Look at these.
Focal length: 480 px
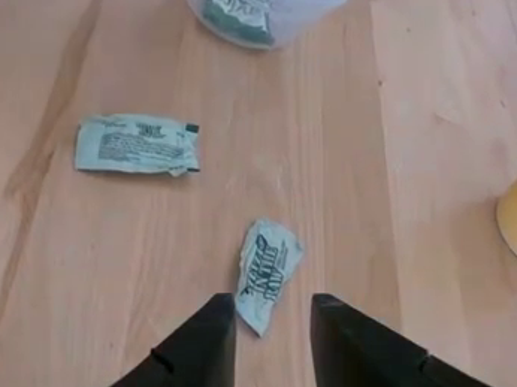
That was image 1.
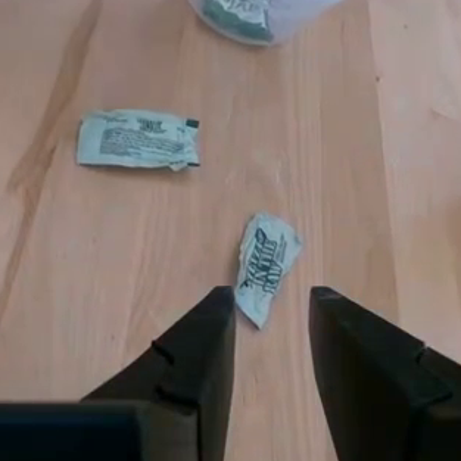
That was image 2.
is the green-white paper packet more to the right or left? Left.
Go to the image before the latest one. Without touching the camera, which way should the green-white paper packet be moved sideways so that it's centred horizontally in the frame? Right.
